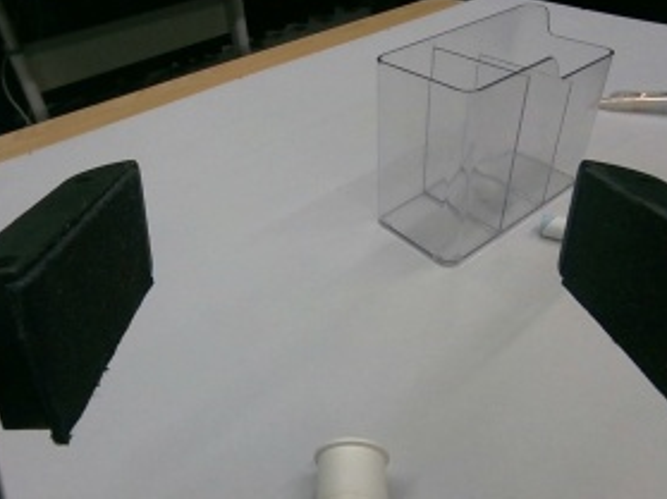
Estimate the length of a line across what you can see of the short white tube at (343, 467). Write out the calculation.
True span ≈ 2.4 cm
Edge pixels: (316, 467), (386, 467)
Span in pixels = 386 − 316 = 70 px
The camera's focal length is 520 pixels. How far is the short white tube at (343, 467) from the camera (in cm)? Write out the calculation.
Depth = focal length × true span / span in pixels = 520 × 2.4 / 70 = 17.8 cm
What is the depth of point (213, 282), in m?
0.286
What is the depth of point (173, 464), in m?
0.204
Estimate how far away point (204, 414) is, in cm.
22.1
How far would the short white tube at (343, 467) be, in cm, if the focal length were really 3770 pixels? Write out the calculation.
Depth = focal length × true span / span in pixels = 3770 × 2.4 / 70 = 129.3 cm
